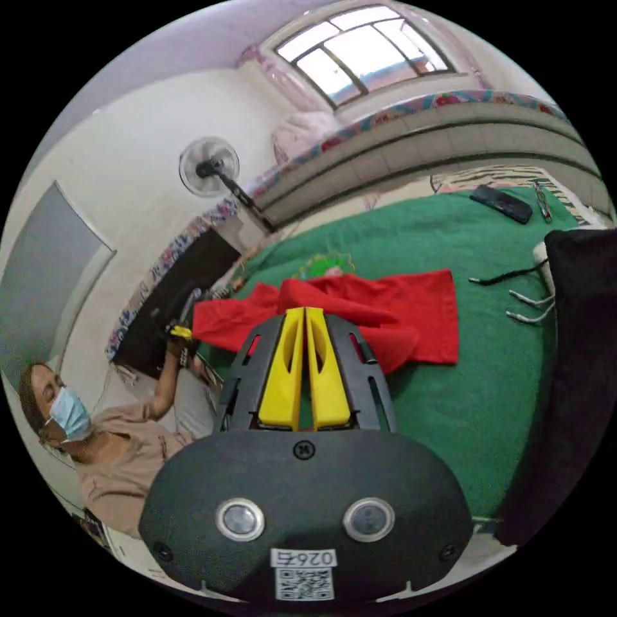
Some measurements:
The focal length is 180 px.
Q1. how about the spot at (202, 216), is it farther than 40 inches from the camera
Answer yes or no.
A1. yes

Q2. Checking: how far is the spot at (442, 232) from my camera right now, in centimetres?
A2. roughly 38.2 centimetres

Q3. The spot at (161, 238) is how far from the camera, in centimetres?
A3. roughly 125.3 centimetres

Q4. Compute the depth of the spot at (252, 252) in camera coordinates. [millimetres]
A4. roughly 1342 millimetres

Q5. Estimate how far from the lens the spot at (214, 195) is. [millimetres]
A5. roughly 1239 millimetres

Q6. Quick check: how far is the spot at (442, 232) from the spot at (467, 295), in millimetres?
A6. roughly 221 millimetres

